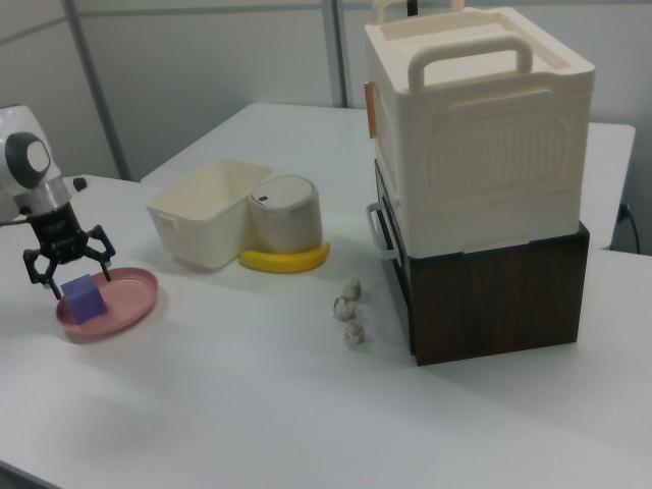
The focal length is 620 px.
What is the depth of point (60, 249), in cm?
111.8
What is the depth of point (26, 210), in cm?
105.9
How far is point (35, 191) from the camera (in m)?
1.04
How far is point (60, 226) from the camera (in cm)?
108.4
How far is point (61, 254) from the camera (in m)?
1.12
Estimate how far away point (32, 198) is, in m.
1.05
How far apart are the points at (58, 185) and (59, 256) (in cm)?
13.1
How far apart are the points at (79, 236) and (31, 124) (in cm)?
21.4
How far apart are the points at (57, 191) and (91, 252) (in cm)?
13.0
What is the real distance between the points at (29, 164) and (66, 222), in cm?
15.9
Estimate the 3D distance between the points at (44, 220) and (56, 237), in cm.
3.6
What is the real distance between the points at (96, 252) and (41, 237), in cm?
10.5
